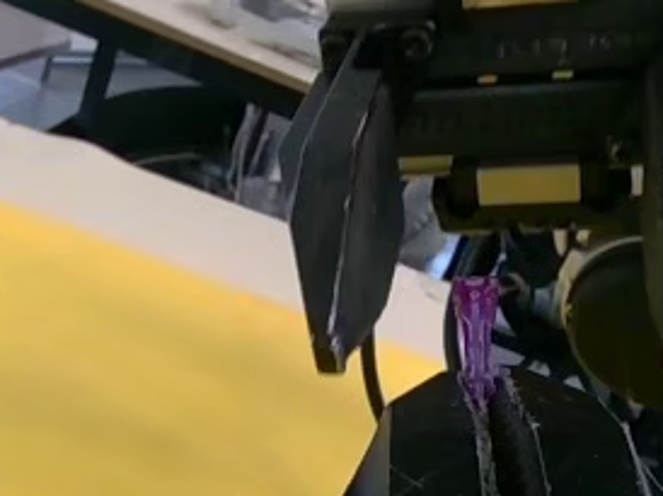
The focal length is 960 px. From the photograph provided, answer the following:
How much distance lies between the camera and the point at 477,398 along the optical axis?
8.4cm

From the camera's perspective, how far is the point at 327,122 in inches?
6.17

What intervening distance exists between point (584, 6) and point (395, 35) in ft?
0.110

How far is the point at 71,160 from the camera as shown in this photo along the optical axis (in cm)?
74.0

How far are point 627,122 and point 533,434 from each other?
106 mm

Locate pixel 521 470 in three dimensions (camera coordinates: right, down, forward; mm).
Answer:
(14, 17, 72)

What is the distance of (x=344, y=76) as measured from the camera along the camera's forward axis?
0.166 m

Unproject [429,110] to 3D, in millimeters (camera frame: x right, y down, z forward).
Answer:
(18, -25, 180)

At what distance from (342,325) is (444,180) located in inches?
2.37

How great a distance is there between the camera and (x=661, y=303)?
0.125 m

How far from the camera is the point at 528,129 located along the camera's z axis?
6.98 inches

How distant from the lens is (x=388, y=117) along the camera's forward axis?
0.541 feet

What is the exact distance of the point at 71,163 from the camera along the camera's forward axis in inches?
28.93

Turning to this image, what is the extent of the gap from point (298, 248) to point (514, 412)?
0.069 m

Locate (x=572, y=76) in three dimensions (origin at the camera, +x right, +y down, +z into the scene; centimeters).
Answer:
(4.2, -3.0, 17.0)

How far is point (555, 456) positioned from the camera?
0.073 m
